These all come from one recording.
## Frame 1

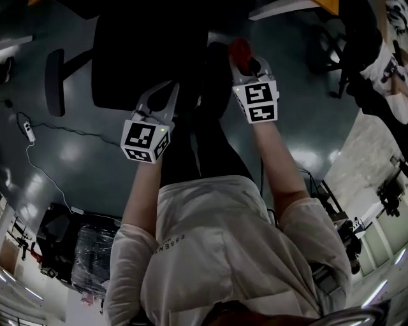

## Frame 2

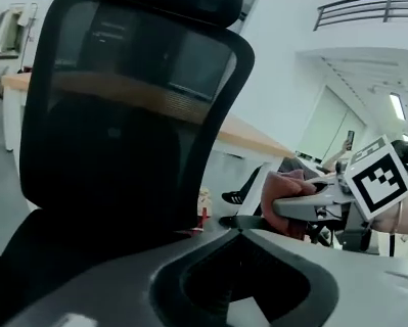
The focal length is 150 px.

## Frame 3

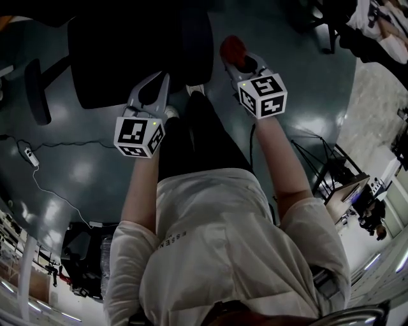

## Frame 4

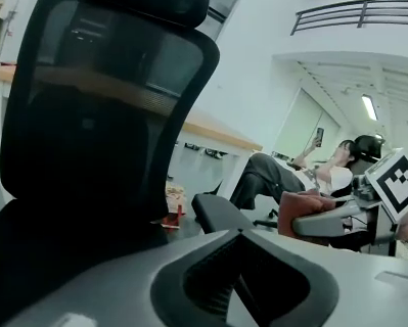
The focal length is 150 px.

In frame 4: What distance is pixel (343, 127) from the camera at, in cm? 406.9 centimeters, roughly.
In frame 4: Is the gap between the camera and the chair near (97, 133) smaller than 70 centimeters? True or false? True
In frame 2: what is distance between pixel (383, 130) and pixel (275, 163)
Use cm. Roughly 644.5 centimeters in a straight line.
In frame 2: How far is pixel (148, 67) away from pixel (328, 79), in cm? Looks like 415.2 centimeters.
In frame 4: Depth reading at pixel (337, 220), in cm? Pixel (337, 220) sits about 14.6 centimeters away.
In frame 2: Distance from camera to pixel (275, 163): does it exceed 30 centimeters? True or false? True
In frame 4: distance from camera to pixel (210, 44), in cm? I'd estimate 35.1 centimeters.
